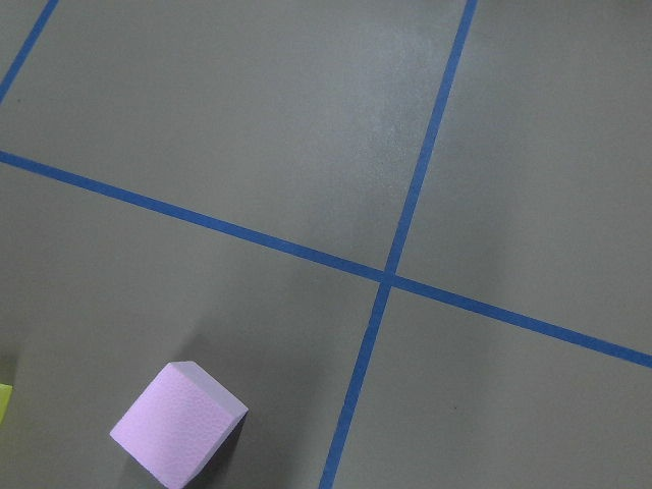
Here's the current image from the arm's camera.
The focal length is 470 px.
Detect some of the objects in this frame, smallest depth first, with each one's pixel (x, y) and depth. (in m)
pink foam cube: [180, 420]; 0.314 m
yellow block: [5, 390]; 0.373 m

